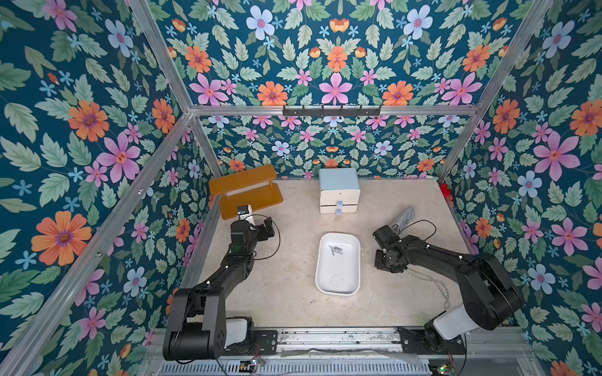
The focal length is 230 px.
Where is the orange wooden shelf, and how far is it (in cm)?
(271, 195), 116.1 cm
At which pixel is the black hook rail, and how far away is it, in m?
(303, 112), 0.933 m
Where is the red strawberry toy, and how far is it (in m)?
(446, 191), 1.182 m
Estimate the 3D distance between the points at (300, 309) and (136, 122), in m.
0.814
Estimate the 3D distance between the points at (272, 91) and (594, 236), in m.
1.065
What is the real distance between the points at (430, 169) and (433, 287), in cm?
61.9
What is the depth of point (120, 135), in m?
0.661
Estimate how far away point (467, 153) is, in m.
1.049
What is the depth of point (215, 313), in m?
0.435
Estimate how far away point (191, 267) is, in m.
0.968
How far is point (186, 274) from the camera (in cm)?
95.4
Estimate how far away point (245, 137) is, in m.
1.067
